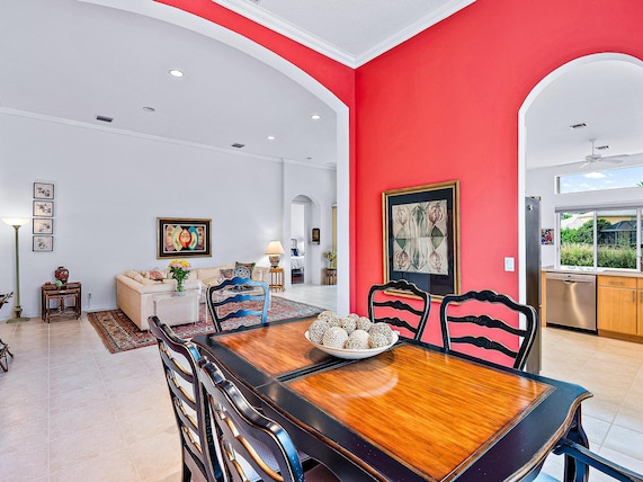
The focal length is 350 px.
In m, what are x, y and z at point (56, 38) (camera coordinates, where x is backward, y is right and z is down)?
(-3.52, -2.71, -2.07)

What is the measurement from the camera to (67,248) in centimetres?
614

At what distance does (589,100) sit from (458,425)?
191 inches

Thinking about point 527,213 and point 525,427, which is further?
point 527,213

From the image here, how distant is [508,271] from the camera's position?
2.69 m

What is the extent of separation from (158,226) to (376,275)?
5.27 meters

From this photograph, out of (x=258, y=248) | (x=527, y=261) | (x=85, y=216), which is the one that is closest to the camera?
(x=527, y=261)

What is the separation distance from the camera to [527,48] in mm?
2566

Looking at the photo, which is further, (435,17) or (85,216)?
(85,216)

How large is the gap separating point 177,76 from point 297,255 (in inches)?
354

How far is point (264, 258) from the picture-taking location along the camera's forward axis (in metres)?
8.64

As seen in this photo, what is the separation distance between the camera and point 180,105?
5.27 meters

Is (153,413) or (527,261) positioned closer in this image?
(153,413)

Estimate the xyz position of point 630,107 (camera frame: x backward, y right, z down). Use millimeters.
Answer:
(-4497, 3929, -1701)

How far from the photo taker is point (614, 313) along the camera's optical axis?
4637 millimetres

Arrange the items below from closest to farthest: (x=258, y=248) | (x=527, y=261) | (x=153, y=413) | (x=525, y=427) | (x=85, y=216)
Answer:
(x=525, y=427)
(x=153, y=413)
(x=527, y=261)
(x=85, y=216)
(x=258, y=248)

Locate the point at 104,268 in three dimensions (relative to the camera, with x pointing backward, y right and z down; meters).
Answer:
(-6.50, -4.10, 0.52)

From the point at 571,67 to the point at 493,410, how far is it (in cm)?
241

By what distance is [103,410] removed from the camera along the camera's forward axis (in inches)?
106

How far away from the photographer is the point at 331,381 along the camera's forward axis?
4.38 ft

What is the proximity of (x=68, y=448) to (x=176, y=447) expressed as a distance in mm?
688

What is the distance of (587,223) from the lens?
24.5ft

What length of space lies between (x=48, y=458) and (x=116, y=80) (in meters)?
4.23
